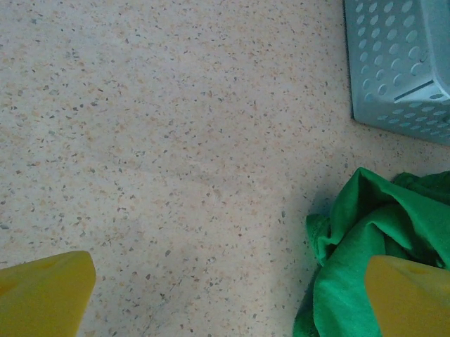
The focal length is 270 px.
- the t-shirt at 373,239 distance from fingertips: 12 cm
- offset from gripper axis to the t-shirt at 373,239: 9 cm to the right / 5 cm down
